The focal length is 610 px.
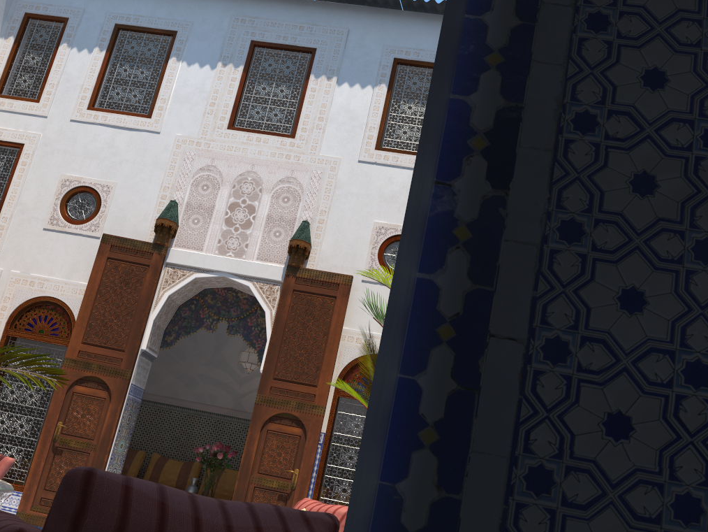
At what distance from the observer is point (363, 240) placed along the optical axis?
5.40m

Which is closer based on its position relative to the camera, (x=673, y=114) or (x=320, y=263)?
(x=673, y=114)

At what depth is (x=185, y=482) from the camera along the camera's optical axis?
6.65 m

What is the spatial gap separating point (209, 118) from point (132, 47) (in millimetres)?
2374

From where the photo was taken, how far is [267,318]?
517 cm

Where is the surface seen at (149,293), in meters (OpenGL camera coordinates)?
(-1.75, -0.24, -5.26)

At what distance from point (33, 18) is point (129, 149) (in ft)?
6.23

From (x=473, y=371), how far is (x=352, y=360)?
478 cm

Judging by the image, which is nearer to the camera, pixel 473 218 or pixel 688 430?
pixel 688 430

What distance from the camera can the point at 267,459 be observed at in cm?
467

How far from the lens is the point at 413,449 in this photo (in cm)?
25

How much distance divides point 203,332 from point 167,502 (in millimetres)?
6842

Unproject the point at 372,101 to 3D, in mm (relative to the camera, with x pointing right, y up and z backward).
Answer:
(170, 1479, -5913)

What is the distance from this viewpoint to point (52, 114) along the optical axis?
6106mm

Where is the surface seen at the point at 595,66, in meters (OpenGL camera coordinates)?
(0.12, 0.10, -0.32)

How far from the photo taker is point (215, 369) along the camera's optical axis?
7.41 metres

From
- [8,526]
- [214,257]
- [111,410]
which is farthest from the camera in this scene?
[214,257]

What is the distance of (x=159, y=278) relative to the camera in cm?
536

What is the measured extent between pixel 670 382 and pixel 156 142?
240 inches

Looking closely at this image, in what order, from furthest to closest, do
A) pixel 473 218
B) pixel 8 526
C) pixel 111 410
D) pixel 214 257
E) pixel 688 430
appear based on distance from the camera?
pixel 214 257 → pixel 111 410 → pixel 8 526 → pixel 473 218 → pixel 688 430

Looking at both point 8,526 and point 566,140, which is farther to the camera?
point 8,526

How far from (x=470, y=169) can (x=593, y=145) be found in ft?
0.19

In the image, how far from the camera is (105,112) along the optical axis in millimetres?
6071
